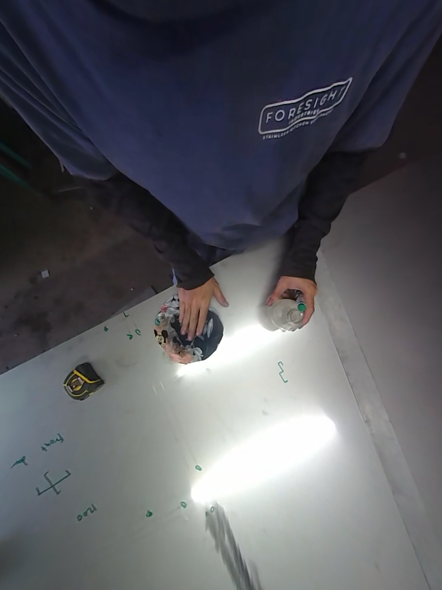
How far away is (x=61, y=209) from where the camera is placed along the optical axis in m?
1.625

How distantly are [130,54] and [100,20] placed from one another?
0.023 m

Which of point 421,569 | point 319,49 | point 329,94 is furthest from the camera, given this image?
point 421,569

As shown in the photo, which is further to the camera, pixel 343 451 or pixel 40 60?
pixel 343 451

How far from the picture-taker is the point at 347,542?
18.60 inches

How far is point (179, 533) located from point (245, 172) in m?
0.725

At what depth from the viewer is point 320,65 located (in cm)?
19.2

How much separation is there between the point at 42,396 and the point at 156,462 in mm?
317

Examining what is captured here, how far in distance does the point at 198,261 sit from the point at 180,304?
0.389 ft

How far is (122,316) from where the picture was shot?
1.888 ft

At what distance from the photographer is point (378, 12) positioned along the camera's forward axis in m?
0.171

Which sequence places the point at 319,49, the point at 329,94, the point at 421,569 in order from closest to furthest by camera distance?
the point at 319,49 → the point at 329,94 → the point at 421,569

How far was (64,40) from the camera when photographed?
0.555 feet

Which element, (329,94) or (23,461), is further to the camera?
(23,461)

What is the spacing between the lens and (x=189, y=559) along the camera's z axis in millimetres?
475

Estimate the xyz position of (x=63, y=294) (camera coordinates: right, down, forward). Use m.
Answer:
(-1.010, -0.005, 1.400)

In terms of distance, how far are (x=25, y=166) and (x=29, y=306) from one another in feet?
2.974

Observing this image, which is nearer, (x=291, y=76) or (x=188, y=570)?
(x=291, y=76)

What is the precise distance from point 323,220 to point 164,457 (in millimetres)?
638

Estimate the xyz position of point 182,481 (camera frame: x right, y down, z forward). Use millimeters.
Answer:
(-89, 432, 506)

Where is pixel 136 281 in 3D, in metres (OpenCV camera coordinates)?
(-0.544, -0.086, 1.408)

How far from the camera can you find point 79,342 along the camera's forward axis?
57.3 cm

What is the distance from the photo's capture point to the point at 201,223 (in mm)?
373
